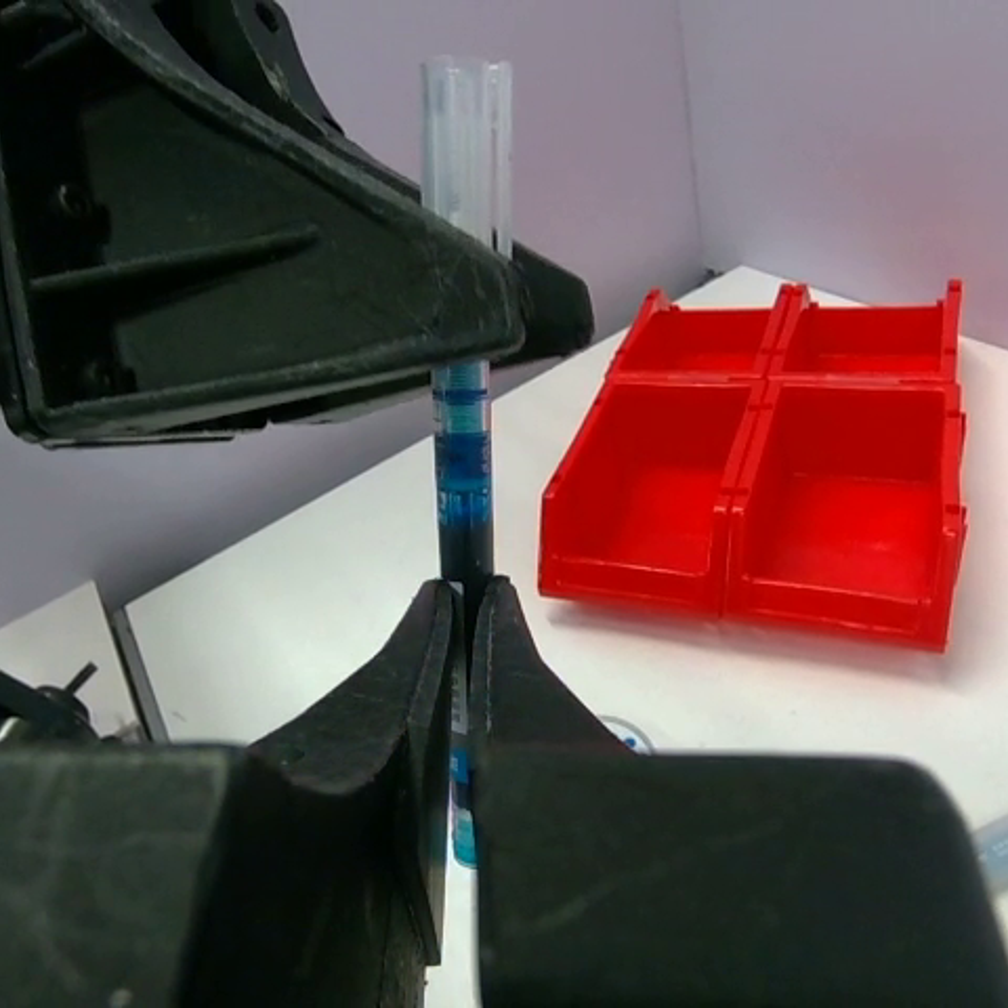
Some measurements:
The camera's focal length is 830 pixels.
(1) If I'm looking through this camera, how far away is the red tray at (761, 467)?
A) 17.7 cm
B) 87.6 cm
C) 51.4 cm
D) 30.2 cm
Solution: C
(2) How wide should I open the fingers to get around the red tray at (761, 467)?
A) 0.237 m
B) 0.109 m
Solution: A
